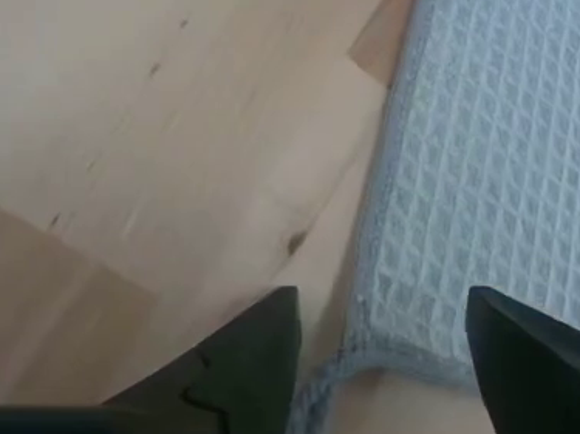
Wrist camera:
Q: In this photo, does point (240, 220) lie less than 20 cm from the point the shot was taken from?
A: Yes.
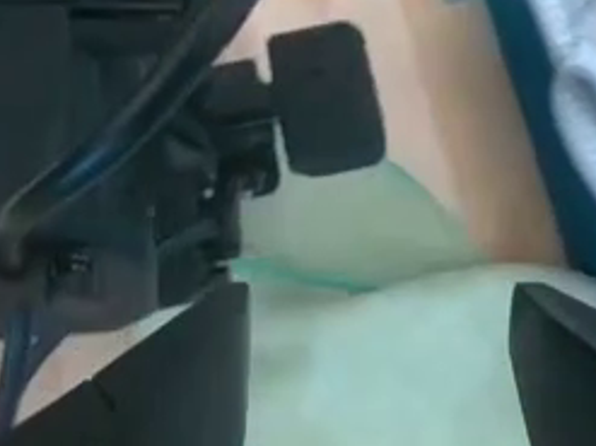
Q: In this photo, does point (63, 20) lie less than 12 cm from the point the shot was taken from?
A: No.
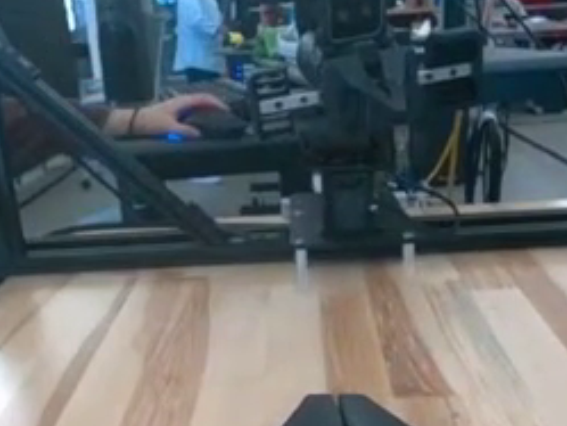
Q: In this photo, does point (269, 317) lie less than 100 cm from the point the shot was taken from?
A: Yes.
